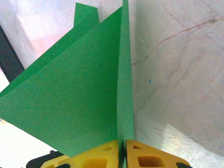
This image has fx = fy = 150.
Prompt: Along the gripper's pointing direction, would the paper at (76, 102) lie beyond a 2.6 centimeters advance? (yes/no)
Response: No

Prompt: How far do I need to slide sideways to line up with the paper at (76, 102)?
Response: 2.9 centimeters left

